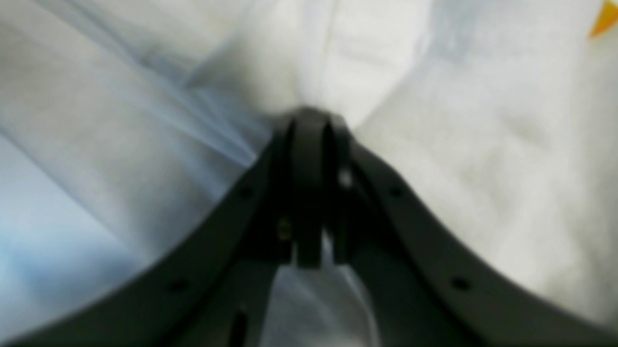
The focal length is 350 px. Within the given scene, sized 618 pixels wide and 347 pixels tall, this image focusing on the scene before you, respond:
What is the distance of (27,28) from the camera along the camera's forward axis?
131 mm

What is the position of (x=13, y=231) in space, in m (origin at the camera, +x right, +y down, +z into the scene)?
(-0.112, 0.022, 0.138)

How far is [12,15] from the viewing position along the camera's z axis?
0.132 metres

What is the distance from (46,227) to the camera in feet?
0.452

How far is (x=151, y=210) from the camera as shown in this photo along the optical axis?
0.407 feet

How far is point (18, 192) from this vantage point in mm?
136

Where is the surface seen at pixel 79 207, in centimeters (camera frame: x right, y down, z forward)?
(-8.7, 1.3, 13.7)

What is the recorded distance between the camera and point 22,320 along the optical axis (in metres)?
0.141

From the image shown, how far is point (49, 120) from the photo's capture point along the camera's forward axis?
12.3 cm

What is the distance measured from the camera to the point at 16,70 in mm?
128

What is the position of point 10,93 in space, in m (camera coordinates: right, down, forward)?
(-0.103, -0.028, 0.124)

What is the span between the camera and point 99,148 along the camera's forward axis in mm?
124
